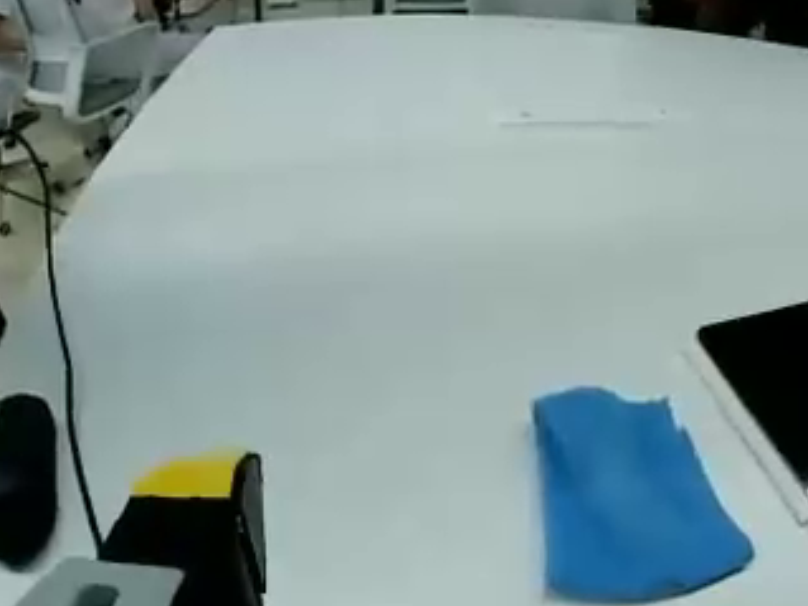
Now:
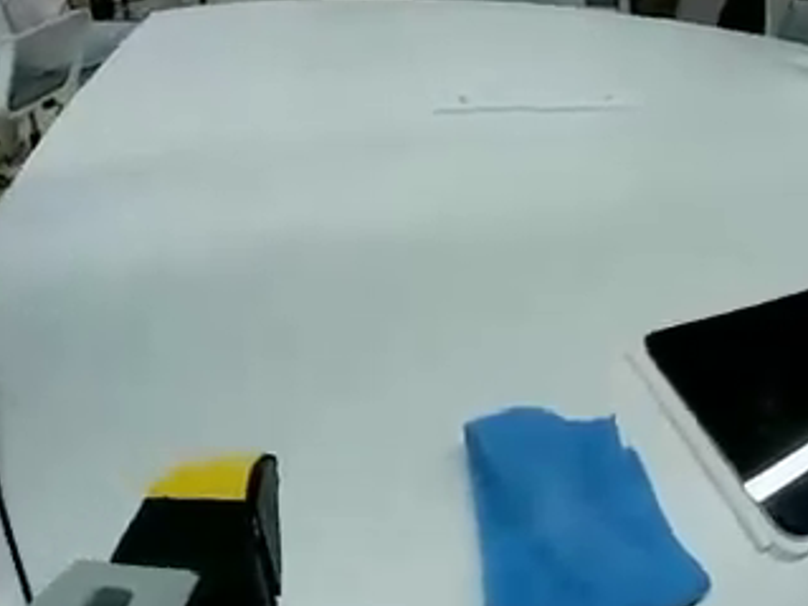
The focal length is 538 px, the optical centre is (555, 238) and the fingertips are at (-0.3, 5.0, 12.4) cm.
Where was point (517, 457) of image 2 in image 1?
[580, 433]
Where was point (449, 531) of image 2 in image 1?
[514, 500]
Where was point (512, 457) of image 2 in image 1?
[575, 433]
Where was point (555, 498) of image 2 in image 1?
[613, 470]
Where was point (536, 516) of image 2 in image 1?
[595, 486]
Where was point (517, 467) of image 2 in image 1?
[579, 442]
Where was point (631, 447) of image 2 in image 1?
[684, 427]
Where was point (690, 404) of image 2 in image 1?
[738, 391]
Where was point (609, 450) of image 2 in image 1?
[663, 429]
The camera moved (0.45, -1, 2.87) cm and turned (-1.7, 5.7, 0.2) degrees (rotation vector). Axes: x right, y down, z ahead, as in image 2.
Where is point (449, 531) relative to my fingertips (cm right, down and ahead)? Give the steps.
Same point in image 1: (514, 500)
Lens distortion: too large to triangulate
Depth ≈ 20.5 cm
Right of the camera ≈ -4.6 cm
Down from the camera ≈ 12.7 cm
Offset = (right, down, depth) - fingertips = (-4.6, 12.7, 20.5) - (-0.3, 5.0, 12.4) = (-4.3, 7.7, 8.1) cm
Between the fingers? no
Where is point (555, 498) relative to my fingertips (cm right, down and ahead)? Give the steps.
Same point in image 1: (613, 470)
Lens distortion: too large to triangulate
Depth ≈ 21.8 cm
Right of the camera ≈ 0.0 cm
Down from the camera ≈ 11.5 cm
Offset = (right, down, depth) - fingertips = (0.0, 11.5, 21.8) - (-0.3, 5.0, 12.4) = (0.3, 6.5, 9.4) cm
Between the fingers? no
